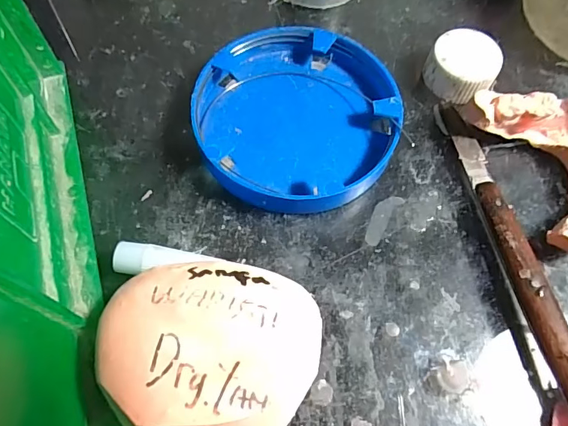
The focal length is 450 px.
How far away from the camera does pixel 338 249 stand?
167 mm

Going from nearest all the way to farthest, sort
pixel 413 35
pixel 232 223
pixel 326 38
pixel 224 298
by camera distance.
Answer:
pixel 224 298, pixel 232 223, pixel 326 38, pixel 413 35

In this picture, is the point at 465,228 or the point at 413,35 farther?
the point at 413,35

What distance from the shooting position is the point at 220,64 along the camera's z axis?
0.182m

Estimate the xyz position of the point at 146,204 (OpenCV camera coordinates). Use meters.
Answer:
(-0.052, -0.003, 0.168)

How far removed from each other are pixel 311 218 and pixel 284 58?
0.077 metres

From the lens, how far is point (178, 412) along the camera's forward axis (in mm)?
111

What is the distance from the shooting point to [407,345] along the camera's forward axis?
0.493 ft

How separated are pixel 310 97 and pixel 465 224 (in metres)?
0.081

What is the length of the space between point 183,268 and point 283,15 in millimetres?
138

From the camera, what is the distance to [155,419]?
0.363 feet

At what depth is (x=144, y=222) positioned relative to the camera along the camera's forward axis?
0.164m

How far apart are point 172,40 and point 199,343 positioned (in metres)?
0.145

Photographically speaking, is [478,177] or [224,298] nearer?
[224,298]

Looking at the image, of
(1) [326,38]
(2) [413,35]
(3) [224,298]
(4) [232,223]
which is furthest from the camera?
(2) [413,35]

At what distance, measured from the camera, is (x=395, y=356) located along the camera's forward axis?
149mm

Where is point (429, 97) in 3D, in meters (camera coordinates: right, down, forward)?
(0.063, -0.050, 0.192)

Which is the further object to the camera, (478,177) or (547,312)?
(478,177)

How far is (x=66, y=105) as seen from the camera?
0.179 meters

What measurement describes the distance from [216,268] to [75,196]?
0.065 m

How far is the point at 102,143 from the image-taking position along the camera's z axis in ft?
0.592

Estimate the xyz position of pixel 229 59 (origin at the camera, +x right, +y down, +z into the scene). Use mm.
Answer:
(-23, -63, 184)

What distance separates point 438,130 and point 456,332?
83mm
